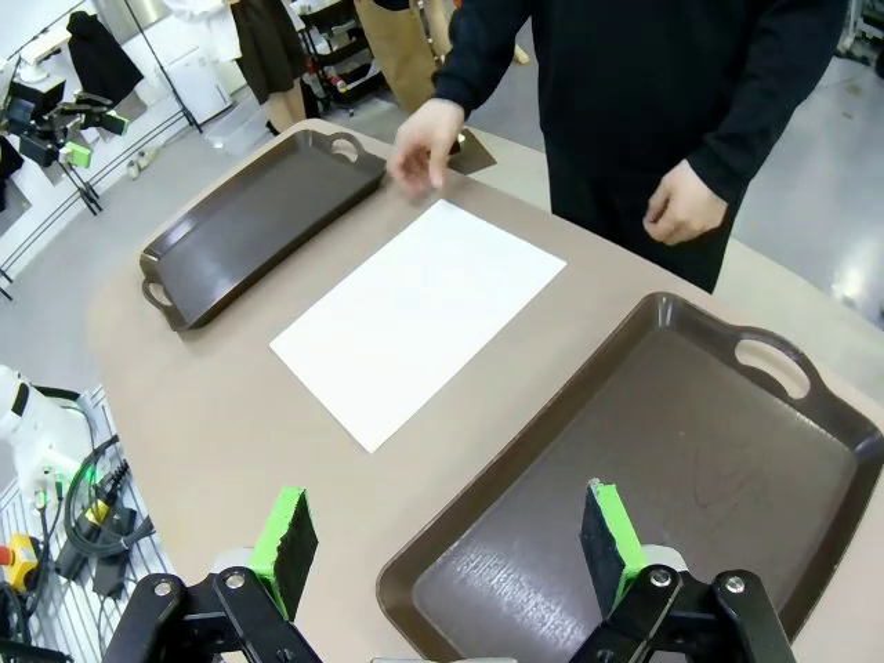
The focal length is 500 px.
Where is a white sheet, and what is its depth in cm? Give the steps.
Location: (404, 323)
Edges: (319, 400), (501, 231)
Size in the image = sqrt((501 - 319)**2 + (400 - 231)**2) = 248 px
Real size ~ 29.3 cm
Depth = focal length * real size / size in the image = 500 * 29.3 / 248 = 59.1 cm
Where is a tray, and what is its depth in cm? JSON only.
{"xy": [735, 473], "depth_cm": 36.6}
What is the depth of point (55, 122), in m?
0.414
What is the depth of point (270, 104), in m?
2.021
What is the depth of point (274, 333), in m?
0.590
